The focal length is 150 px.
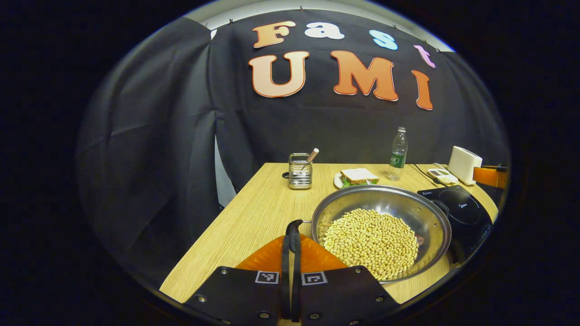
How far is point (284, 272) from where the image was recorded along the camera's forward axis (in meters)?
0.07

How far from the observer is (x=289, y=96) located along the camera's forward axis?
0.65m

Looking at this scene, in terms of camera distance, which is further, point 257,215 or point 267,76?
point 267,76

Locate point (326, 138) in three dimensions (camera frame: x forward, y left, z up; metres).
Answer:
(0.723, -0.180, 0.168)

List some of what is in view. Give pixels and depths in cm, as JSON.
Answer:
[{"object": "pot", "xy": [408, 203], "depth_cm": 25.5}]

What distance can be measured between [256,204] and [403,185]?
51.0 cm

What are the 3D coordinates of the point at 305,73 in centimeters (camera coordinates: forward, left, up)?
(58.2, -6.7, 53.4)

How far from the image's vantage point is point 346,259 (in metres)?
0.18

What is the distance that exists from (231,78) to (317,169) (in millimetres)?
734

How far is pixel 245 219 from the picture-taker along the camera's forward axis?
0.31m

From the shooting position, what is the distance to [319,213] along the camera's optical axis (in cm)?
23.5

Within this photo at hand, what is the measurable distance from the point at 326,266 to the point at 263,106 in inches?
30.78

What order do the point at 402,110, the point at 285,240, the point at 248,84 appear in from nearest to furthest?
the point at 285,240 → the point at 402,110 → the point at 248,84

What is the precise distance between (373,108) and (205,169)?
0.93m

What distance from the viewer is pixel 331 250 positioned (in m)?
0.20

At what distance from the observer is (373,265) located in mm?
155

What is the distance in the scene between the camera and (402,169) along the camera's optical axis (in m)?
0.43

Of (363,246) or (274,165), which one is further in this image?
(274,165)
